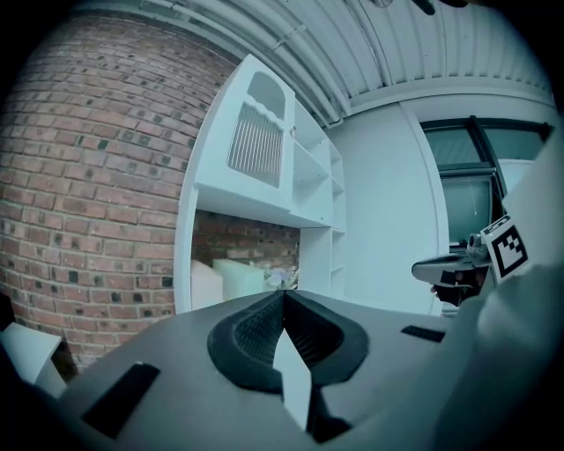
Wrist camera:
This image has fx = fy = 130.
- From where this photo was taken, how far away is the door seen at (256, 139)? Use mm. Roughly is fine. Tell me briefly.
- 353mm or so.
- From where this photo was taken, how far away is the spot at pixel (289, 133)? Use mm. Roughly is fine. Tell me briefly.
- 456mm or so.
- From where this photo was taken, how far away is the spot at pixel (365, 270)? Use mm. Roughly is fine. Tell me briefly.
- 1024mm or so.
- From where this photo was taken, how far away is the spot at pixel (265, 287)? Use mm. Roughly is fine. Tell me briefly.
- 398mm or so.
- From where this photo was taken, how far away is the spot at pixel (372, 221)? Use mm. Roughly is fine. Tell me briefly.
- 1055mm or so.
